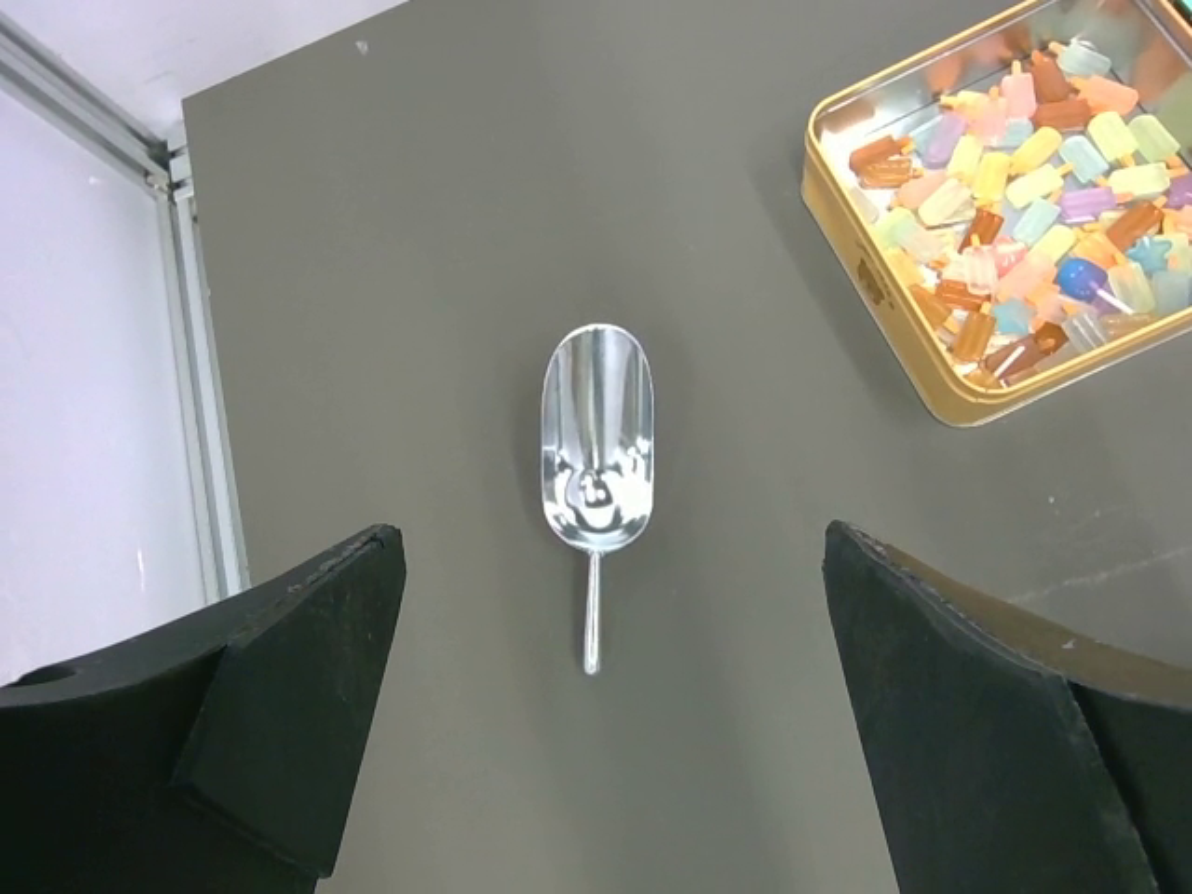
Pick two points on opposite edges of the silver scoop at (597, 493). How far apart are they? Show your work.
True size ~ 18.3 cm
Endpoints: (597, 325), (597, 671)
Size in pixels = 671 - 325 = 346 px
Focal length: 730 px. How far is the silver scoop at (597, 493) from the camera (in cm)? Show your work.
Distance from the camera = focal length * true size / size in pixels = 730 * 18.3 / 346 = 38.6 cm
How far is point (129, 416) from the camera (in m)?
0.504
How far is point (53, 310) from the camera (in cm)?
46.9
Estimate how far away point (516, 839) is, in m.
0.381
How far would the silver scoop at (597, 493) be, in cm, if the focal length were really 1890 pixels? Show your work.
Distance from the camera = focal length * true size / size in pixels = 1890 * 18.3 / 346 = 100.0 cm
